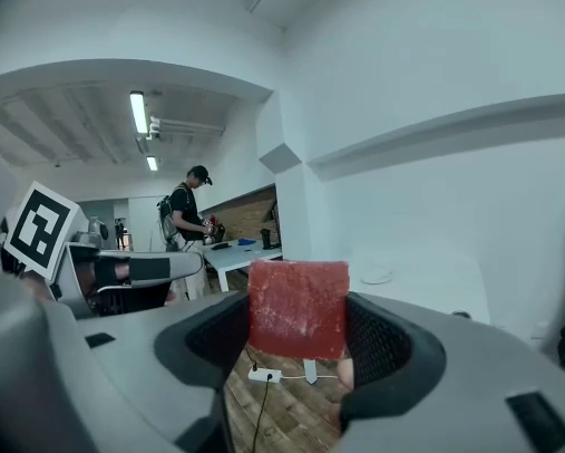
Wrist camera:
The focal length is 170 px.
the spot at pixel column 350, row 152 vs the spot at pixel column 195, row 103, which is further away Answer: The spot at pixel column 195, row 103 sits farther back.
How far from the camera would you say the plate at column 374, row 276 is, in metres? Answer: Somewhere near 0.74m.
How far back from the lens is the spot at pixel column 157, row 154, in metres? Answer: 3.95m, roughly.
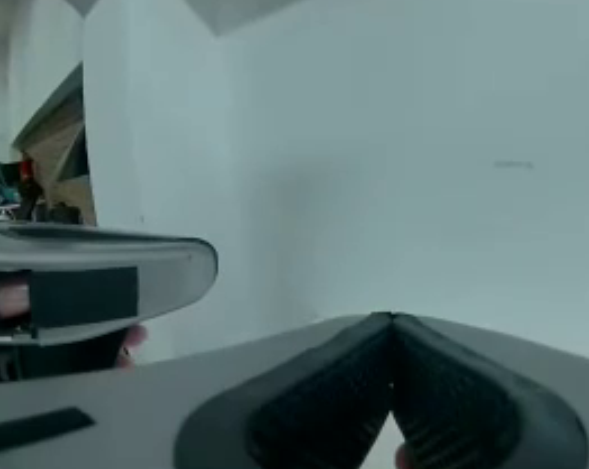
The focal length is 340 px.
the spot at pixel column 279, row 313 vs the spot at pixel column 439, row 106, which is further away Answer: The spot at pixel column 279, row 313 sits farther back.
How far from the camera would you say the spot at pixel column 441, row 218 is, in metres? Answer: Somewhere near 0.42m.
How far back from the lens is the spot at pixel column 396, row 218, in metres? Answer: 0.47m, roughly.
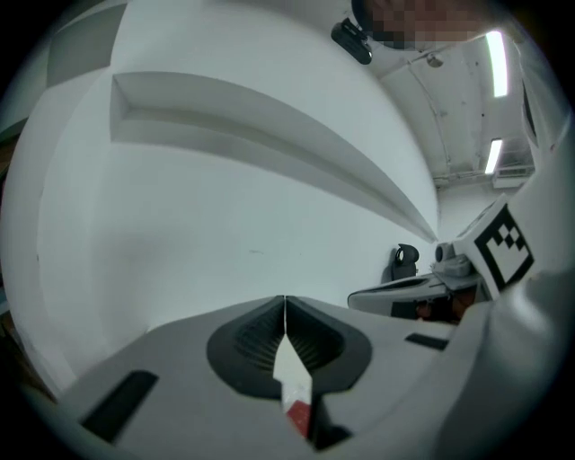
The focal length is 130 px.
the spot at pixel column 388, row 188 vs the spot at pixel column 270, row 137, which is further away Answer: The spot at pixel column 388, row 188 sits farther back.
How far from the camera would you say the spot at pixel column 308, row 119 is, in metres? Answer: Somewhere near 0.37m.
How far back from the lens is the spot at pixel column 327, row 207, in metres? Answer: 0.59m, roughly.
